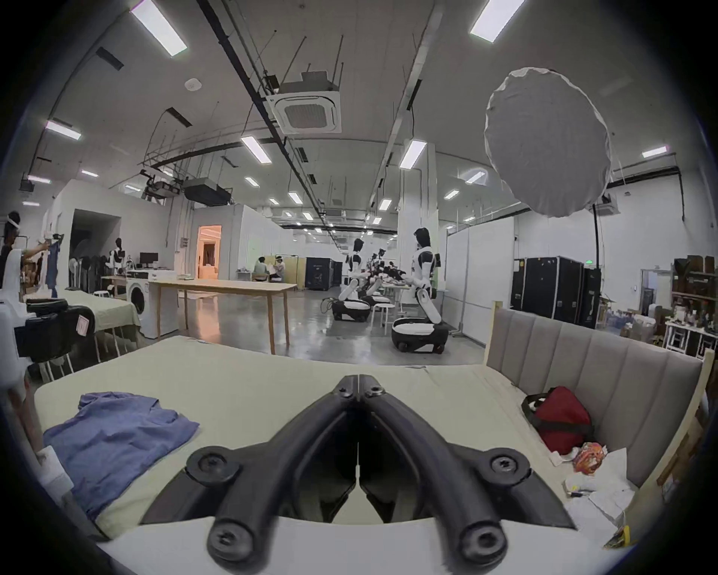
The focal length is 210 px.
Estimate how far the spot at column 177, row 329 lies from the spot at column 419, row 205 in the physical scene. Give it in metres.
6.29 m
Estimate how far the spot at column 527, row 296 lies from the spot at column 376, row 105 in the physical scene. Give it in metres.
5.42 m
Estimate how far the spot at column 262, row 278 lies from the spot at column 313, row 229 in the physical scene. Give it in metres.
2.98 m
